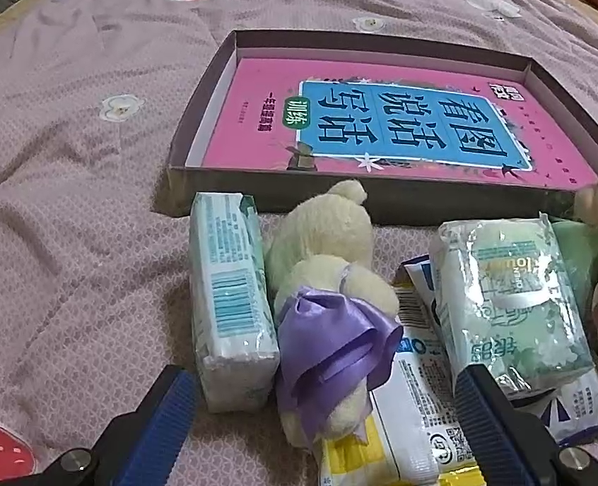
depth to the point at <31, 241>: 20.6 cm
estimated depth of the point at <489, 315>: 15.2 cm
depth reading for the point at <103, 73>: 33.7 cm
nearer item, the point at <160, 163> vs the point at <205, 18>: the point at <160, 163>
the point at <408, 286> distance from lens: 20.8 cm
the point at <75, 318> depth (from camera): 18.4 cm
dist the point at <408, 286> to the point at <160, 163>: 17.3 cm
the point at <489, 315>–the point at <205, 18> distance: 43.6 cm
